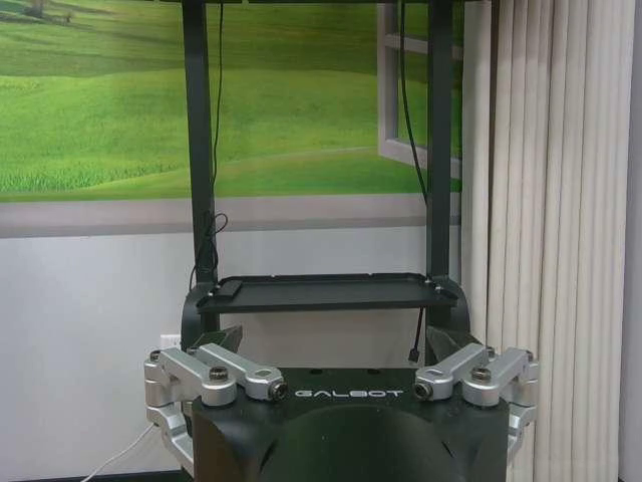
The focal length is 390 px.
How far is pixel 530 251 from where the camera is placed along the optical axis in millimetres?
872

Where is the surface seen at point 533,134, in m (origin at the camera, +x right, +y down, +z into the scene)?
(0.471, -0.239, 0.845)

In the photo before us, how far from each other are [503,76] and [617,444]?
2.999 ft

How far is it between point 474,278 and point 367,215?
11.54 inches

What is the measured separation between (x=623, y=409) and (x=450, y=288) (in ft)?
1.92

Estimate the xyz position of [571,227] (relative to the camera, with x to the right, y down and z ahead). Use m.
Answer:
(0.570, -0.037, 0.869)

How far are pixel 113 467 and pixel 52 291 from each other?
0.48 metres

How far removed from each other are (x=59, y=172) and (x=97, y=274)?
0.26 meters

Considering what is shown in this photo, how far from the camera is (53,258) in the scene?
3.094 feet

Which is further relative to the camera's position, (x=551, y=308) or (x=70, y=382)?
(x=70, y=382)

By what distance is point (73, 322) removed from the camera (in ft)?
3.17

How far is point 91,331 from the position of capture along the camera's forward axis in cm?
97.1

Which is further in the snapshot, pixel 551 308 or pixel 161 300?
pixel 161 300

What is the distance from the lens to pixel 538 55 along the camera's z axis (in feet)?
2.73

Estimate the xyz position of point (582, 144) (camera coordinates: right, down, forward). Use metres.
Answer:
(0.583, -0.219, 0.851)

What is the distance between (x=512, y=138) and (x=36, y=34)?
3.559 ft

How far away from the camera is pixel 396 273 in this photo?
0.95 meters

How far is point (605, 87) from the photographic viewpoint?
84.5 centimetres

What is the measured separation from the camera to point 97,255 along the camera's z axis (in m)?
0.95

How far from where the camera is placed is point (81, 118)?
35.82 inches
